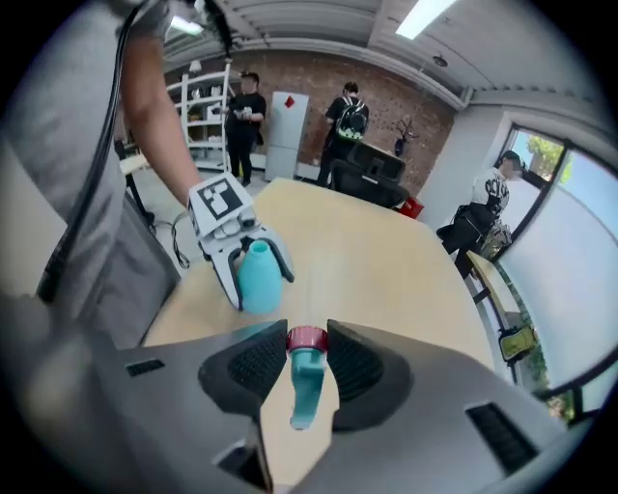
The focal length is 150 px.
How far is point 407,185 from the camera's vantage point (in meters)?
2.52

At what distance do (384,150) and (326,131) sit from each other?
111.1 cm

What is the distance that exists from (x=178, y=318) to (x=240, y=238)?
8.70 inches

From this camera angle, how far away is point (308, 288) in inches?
13.35

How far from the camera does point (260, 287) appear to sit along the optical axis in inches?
7.50

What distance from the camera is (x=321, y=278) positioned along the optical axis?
1.199 ft

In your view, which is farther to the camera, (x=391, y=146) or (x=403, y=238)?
(x=391, y=146)

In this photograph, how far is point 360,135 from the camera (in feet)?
4.33

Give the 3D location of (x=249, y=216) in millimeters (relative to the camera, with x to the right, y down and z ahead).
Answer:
(-86, -50, 206)

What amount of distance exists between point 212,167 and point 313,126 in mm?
2032

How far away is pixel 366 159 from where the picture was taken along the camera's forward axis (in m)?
0.68

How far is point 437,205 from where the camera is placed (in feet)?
6.64

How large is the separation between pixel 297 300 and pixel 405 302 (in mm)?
307

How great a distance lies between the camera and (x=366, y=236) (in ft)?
1.77

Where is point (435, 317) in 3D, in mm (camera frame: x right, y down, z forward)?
(389, 206, 336)

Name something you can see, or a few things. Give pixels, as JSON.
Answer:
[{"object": "red collar", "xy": [307, 338]}]

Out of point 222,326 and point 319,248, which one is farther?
point 319,248

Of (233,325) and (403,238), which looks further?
(403,238)
